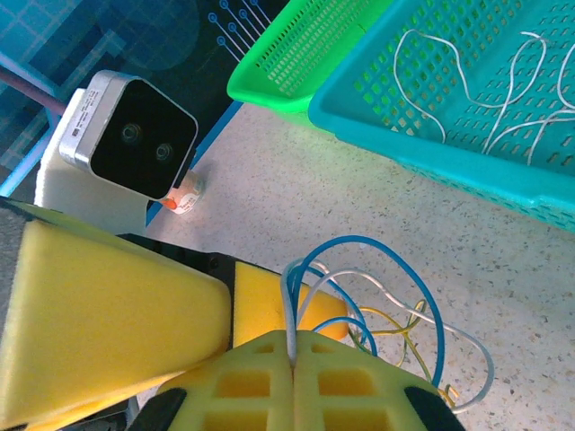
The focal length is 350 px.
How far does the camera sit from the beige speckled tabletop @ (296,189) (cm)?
The beige speckled tabletop @ (296,189) sits about 42.4 cm away.
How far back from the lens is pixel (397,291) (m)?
0.270 m or so.
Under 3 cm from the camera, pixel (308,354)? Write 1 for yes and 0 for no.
0
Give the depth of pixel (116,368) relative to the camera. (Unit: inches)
The depth is 2.3 in.
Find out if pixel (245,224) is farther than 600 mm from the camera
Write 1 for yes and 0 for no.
0
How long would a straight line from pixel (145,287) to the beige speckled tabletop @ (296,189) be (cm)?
~36.5 cm
